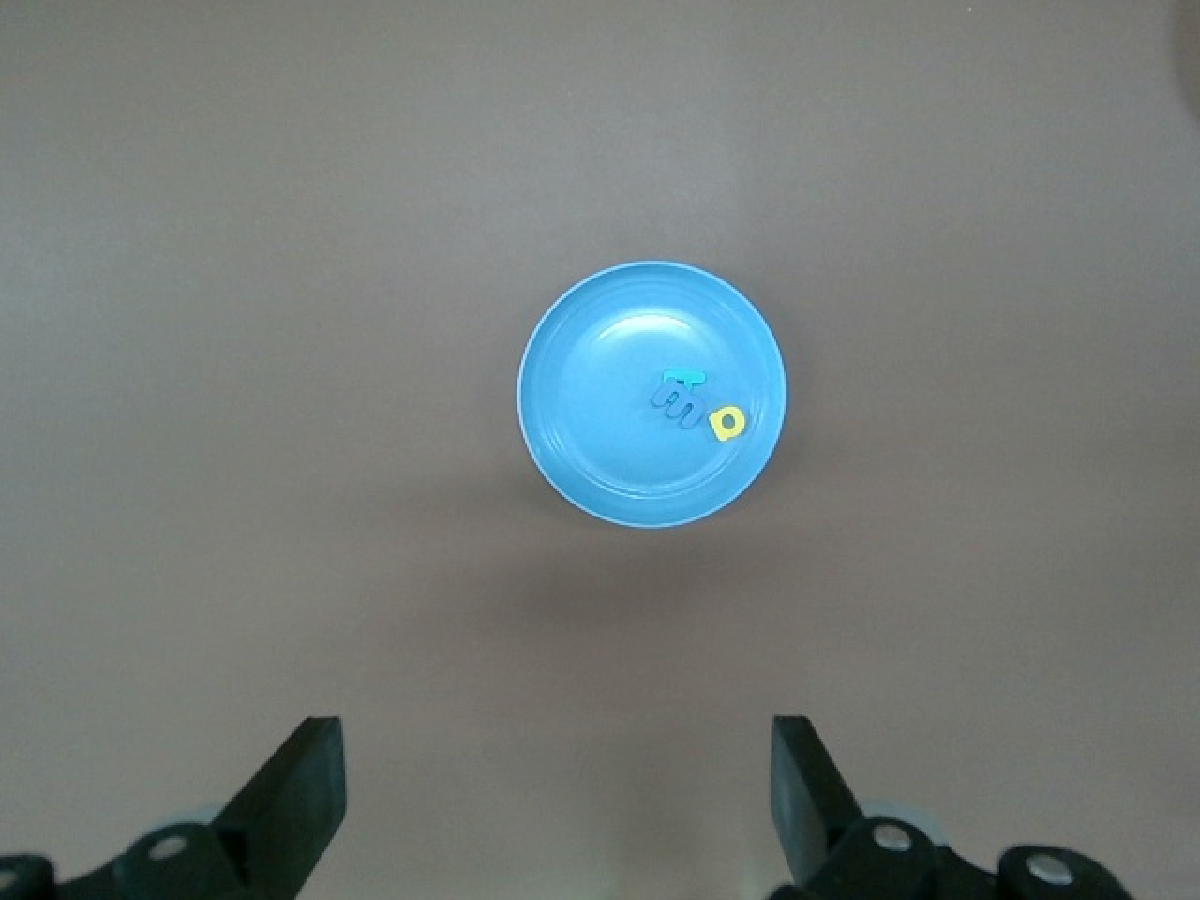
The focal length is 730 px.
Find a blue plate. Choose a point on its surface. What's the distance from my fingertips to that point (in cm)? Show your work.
Where the fingertips would meet: at (560, 732), depth ≈ 16.4 cm
Blue plate: at (651, 383), depth ≈ 54.9 cm
Forward = object depth − fingertip depth = 54.9 − 16.4 = 38.5 cm
Right of the fingertips ≈ 4.5 cm
Down from the fingertips ≈ -11.9 cm
Total distance = √(forward² + right² + down²) = √(38.5² + 4.5² + (-11.9)²) = 40.5 cm
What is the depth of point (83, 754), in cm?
61.7
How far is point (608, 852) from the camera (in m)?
0.633
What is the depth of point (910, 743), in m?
0.610
